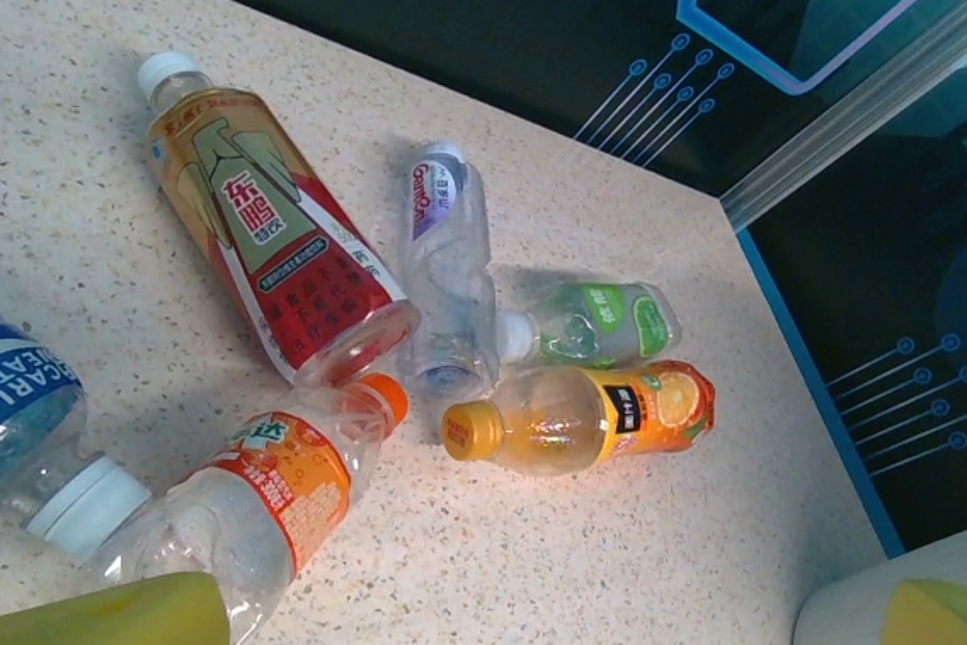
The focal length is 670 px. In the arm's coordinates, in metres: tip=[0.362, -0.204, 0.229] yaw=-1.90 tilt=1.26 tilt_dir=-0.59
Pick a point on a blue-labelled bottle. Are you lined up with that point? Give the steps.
Blue-labelled bottle: at (63, 492)
Where the gripper would land if lowered vertically: below the image
Gap right in the image ≈ -0.065 m
Gap up in the image ≈ 0.068 m
Image right, in the arm's axes = (cos(yaw), sin(yaw)) = (cos(-1.90), sin(-1.90)) = (-0.323, -0.946)
Image up, in the arm's axes = (-sin(yaw), cos(yaw)) = (0.946, -0.323)
Move = gap right * image right + gap up * image up = -0.065 * (-0.323, -0.946) + 0.068 * (0.946, -0.323) = (0.085, 0.040) m
Goal = tip + move = (0.362, -0.204) + (0.085, 0.040) = (0.447, -0.164) m
Distance to move = sqrt(0.085^2 + 0.040^2) = 0.094 m
Lined up (within 0.02 m)? 0.094 >= 0.02, so no
